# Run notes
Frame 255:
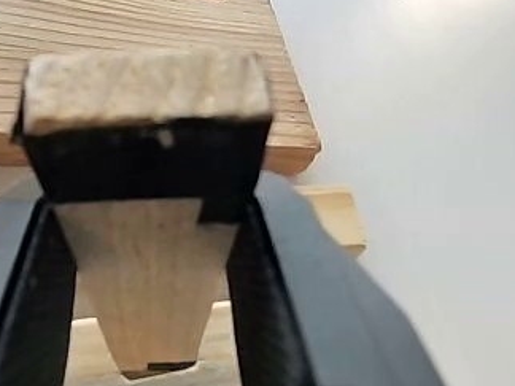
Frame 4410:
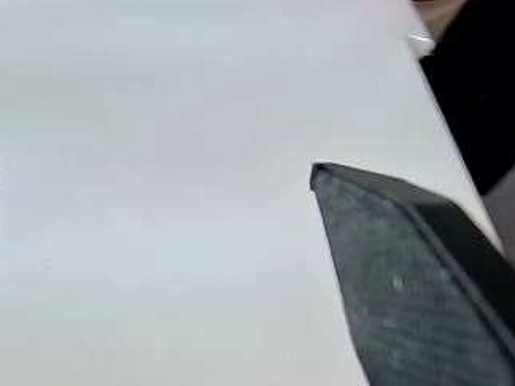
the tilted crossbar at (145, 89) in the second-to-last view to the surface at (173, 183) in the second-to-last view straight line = 15 mm
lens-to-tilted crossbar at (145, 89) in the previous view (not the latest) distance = 62 mm
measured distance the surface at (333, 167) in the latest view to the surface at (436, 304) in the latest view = 38 mm
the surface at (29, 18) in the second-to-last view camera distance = 203 mm
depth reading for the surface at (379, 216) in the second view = 79 mm
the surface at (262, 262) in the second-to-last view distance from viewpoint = 73 mm
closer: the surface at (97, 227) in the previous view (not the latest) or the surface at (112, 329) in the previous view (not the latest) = the surface at (97, 227) in the previous view (not the latest)
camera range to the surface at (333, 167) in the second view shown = 99 mm
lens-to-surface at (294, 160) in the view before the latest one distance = 254 mm
